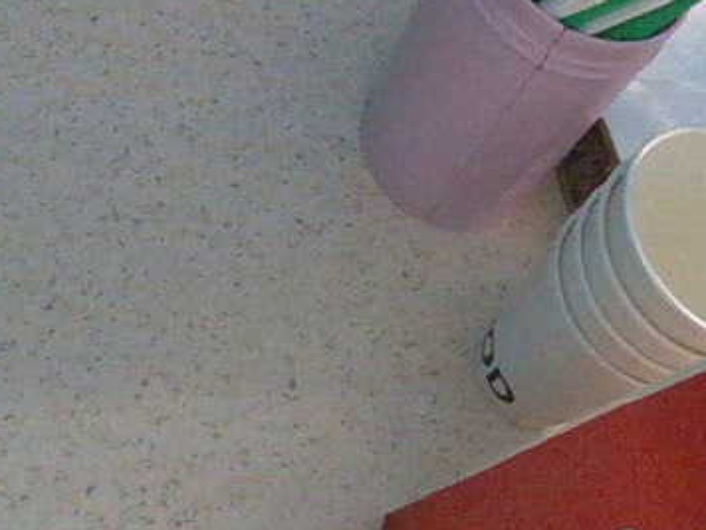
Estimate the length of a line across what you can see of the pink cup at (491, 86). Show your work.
Actual size ≈ 9.5 cm
Endpoints: (408, 19), (568, 149)
Size in pixels = √((568 − 408)² + (149 − 19)²) = 206 px
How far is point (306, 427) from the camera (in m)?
0.353
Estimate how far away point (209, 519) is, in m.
0.323
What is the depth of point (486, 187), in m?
0.387
